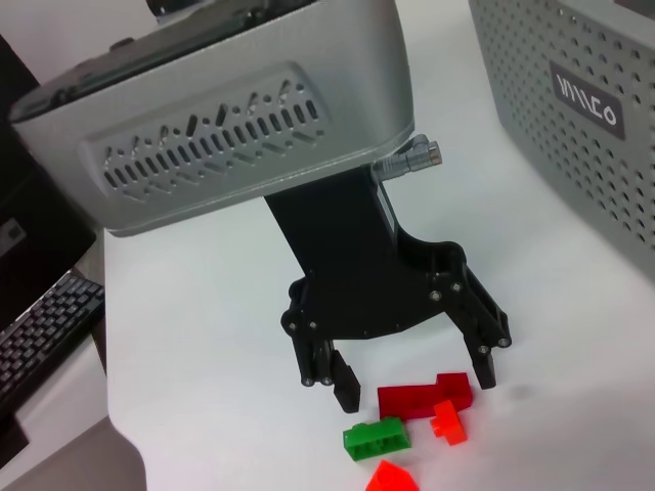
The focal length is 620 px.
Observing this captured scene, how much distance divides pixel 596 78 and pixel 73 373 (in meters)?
0.688

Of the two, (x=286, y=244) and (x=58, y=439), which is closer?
(x=286, y=244)

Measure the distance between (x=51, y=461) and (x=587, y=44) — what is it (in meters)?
0.669

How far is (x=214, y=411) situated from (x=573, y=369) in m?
0.205

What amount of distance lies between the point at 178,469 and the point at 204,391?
49 millimetres

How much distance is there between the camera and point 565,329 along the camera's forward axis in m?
0.323

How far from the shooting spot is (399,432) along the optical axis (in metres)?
0.304

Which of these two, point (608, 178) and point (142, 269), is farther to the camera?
point (142, 269)

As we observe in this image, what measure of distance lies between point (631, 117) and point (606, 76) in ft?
0.066

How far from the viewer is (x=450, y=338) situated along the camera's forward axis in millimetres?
346

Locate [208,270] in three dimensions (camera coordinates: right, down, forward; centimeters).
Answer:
(-9.5, 1.7, 46.8)

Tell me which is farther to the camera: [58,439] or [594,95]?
[58,439]

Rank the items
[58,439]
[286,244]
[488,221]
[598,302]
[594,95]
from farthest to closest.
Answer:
[58,439] > [286,244] > [488,221] > [598,302] > [594,95]

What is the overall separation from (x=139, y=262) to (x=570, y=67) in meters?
0.360

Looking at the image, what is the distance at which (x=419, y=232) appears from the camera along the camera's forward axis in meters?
0.410

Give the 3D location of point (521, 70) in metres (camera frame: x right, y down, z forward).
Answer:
(0.103, -0.098, 0.342)

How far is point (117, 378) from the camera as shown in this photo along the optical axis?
0.426m

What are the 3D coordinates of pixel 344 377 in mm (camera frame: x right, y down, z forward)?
(5, 64, 305)

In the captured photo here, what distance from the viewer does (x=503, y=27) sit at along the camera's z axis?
338mm

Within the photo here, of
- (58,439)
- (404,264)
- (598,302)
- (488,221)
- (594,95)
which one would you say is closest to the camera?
(404,264)

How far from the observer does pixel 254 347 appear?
1.303 ft

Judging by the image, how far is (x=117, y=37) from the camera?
0.663 m

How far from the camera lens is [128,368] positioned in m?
0.428
